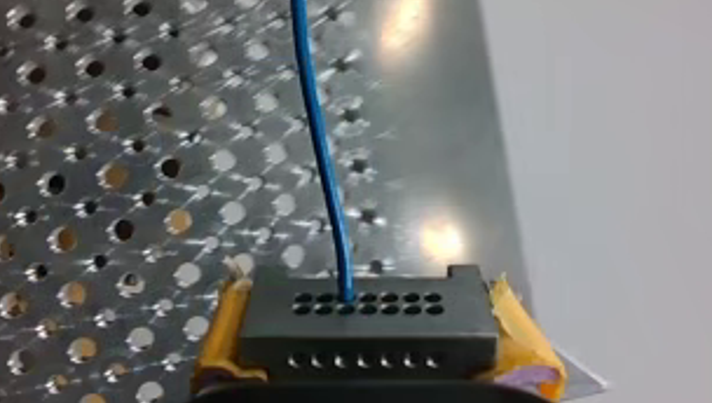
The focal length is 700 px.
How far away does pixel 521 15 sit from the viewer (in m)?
0.301

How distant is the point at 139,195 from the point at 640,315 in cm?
21.7

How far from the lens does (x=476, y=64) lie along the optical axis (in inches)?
11.18

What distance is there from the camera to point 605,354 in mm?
306

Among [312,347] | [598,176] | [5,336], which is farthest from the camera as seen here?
[598,176]

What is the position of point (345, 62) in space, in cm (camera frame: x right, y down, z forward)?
(-0.4, -5.4, 27.4)

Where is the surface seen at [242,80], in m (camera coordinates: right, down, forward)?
(-0.043, -0.046, 0.267)

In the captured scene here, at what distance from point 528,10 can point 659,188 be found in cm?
9.8

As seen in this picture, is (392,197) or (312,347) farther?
(392,197)

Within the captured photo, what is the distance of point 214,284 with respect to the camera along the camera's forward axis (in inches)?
10.24

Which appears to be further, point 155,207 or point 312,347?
point 155,207

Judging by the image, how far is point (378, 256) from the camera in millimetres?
273

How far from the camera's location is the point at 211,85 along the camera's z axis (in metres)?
0.263

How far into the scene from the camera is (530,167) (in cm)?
30.1

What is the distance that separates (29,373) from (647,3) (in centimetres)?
29.2

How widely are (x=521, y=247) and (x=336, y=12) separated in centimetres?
11.8

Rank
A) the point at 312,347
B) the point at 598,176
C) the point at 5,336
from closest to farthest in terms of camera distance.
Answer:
1. the point at 312,347
2. the point at 5,336
3. the point at 598,176

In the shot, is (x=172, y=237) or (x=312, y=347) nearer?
(x=312, y=347)

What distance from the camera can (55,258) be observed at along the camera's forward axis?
25.0 centimetres

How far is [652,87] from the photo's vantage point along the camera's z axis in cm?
31.3

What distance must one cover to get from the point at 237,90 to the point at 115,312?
0.092m

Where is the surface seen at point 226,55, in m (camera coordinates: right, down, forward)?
(-0.049, -0.055, 0.264)

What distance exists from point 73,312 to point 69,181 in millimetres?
47
